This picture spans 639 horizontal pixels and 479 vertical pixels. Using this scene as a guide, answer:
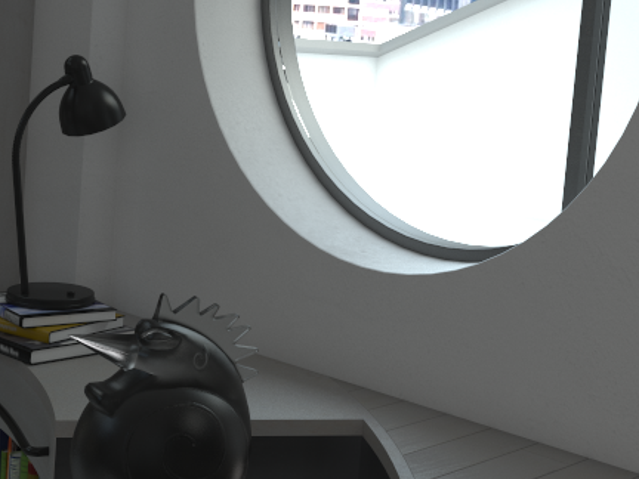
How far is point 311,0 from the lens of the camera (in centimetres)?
3298

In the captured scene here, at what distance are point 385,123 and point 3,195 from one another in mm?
19832

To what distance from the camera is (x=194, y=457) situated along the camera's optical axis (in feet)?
7.65

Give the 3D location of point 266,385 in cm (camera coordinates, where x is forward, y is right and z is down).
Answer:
(328, -13, 36)

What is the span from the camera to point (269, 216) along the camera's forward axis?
3.51 meters

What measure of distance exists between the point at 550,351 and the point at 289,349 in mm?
820

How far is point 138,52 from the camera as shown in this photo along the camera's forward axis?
12.6ft

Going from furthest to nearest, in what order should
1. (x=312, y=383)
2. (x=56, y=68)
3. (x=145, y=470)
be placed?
1. (x=56, y=68)
2. (x=312, y=383)
3. (x=145, y=470)

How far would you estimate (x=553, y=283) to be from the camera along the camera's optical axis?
2925mm

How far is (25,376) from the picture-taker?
3.30m

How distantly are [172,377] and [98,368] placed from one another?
997 millimetres

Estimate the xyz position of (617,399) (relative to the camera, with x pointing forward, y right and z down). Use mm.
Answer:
(2837, 647, 348)

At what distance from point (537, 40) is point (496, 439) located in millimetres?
20542

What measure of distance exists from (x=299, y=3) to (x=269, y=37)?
29.6 metres

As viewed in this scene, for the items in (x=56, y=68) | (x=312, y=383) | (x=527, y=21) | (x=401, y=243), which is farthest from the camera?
(x=527, y=21)

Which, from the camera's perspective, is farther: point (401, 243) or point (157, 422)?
point (401, 243)

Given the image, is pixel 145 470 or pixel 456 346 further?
pixel 456 346

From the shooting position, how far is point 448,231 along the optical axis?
2255 centimetres

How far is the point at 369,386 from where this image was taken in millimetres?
3317

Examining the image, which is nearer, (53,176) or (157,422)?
(157,422)

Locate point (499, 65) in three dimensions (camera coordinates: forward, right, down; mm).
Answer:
(23045, 3193, -3086)

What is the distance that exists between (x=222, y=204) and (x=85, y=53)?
621 millimetres

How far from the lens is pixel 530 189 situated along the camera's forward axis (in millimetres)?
23027
